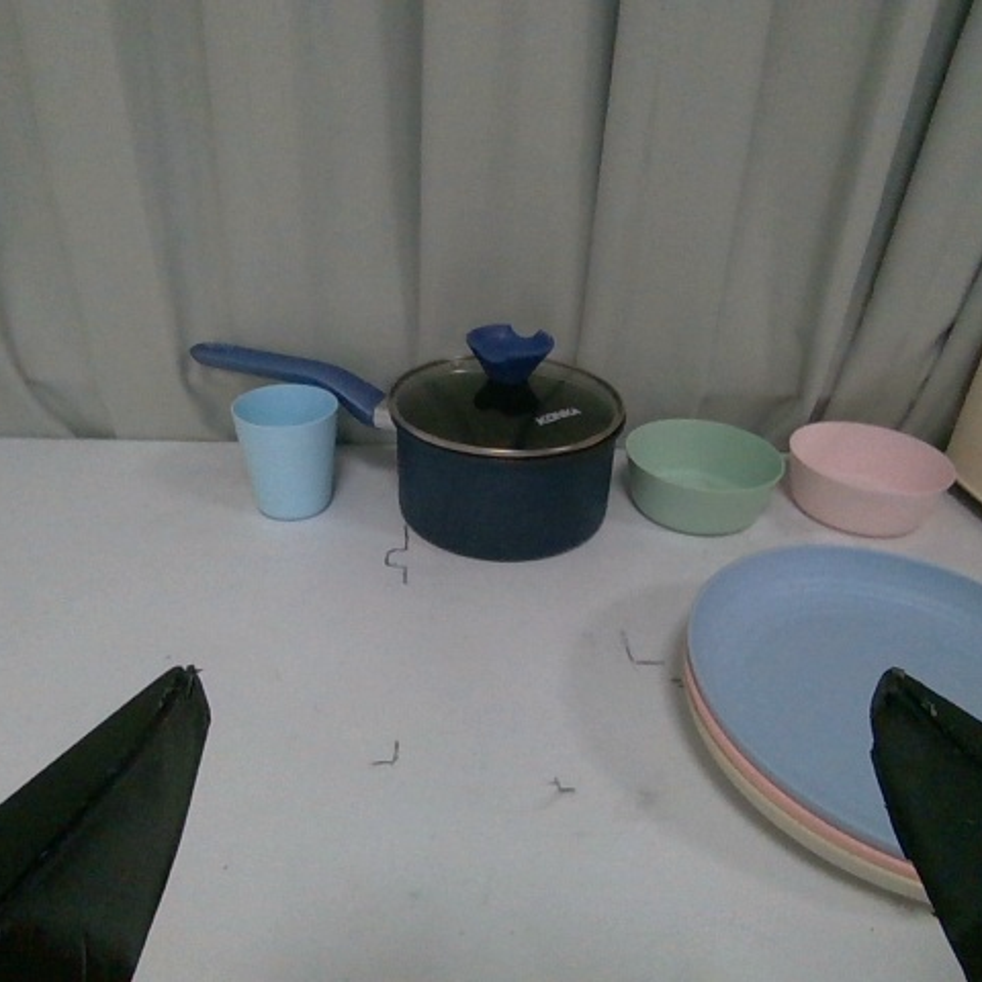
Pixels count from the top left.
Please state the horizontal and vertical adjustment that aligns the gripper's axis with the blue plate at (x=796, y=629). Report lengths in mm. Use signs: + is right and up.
(202, -242)

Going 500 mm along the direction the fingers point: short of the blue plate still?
No

